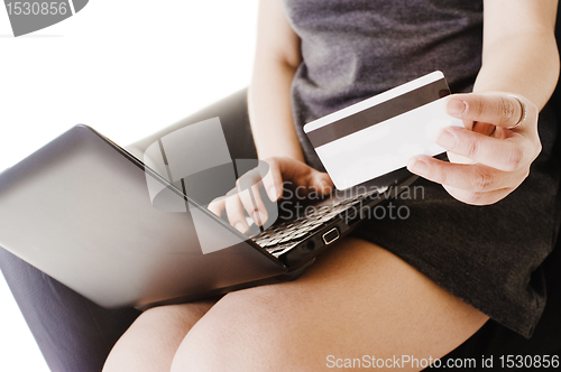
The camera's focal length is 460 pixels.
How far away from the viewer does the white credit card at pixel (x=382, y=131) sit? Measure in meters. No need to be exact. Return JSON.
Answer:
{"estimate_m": 0.27}
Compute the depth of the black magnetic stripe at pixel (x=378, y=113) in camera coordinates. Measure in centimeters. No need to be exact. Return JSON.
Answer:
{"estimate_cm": 27}
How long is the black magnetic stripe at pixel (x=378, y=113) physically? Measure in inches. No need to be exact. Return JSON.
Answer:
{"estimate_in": 3}
